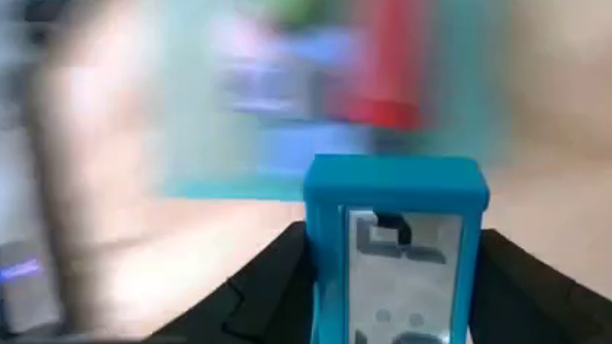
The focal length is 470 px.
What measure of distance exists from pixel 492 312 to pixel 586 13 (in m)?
0.138

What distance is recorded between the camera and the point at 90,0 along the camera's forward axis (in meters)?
0.401

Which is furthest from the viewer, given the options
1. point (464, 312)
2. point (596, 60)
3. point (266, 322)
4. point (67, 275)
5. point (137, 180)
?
point (67, 275)

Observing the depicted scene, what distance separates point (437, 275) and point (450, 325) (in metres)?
0.013

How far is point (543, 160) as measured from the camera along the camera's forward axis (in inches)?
7.09

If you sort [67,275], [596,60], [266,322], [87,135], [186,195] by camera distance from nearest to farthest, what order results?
[266,322] → [596,60] → [186,195] → [87,135] → [67,275]

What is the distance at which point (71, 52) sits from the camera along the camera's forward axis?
0.433 metres

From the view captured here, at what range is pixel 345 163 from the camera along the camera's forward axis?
98 mm

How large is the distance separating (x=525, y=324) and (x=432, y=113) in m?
0.151

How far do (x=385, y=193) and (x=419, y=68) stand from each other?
5.47 inches

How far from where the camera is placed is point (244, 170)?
0.298 metres

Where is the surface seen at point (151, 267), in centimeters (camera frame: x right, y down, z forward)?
(-12.0, 7.5, 38.2)

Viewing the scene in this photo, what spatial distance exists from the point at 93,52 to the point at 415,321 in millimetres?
389

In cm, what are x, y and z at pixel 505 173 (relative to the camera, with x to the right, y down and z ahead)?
(8.4, 0.1, 19.1)

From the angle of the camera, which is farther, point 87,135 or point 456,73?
point 87,135

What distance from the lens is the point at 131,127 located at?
1.240 ft

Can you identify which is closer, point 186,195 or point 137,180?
point 186,195

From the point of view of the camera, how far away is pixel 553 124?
0.578 feet

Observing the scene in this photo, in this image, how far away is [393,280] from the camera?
95 mm

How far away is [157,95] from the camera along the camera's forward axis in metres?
0.351

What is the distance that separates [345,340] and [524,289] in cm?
4.5

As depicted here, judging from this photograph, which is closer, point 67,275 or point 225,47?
point 225,47

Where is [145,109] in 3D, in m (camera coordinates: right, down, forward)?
(-0.119, -0.047, 0.363)
